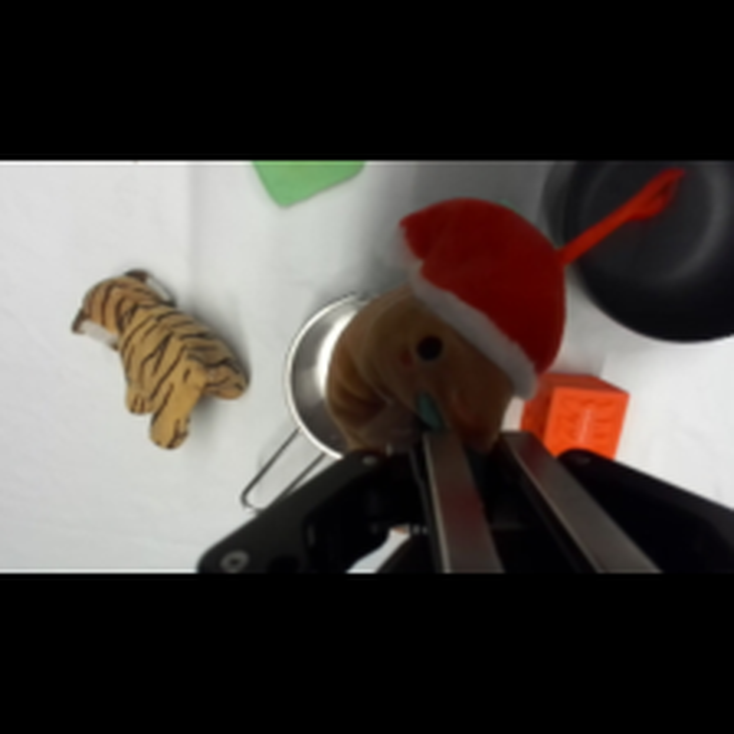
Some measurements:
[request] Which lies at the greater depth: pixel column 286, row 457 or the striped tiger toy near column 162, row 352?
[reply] Pixel column 286, row 457 lies farther out.
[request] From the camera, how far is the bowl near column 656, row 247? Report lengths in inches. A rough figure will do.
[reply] Approximately 12 inches.
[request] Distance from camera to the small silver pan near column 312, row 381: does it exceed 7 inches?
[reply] yes
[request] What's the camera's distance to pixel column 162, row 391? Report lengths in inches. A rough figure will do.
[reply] The depth is 11 inches.
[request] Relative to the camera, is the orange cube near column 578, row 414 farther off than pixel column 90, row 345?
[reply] no
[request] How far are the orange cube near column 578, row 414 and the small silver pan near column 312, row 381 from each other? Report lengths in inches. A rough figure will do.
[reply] About 8 inches, straight-line.
